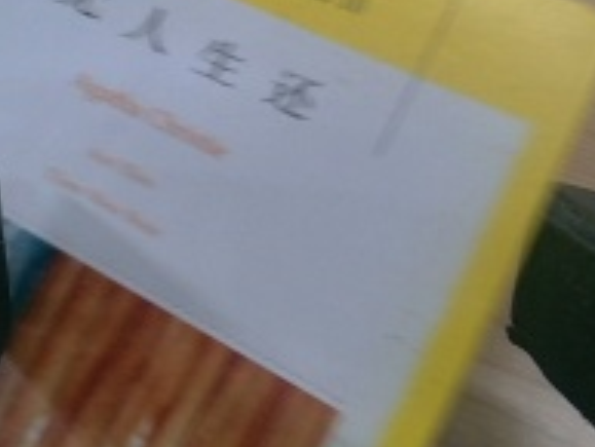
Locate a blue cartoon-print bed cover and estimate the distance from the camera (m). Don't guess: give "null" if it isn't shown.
null
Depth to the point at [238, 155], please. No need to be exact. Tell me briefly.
Depth: 0.10 metres.
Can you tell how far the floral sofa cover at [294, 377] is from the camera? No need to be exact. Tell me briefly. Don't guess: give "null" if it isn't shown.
null
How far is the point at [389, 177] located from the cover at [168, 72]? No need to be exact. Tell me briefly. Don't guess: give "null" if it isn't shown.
They're about 0.04 metres apart.
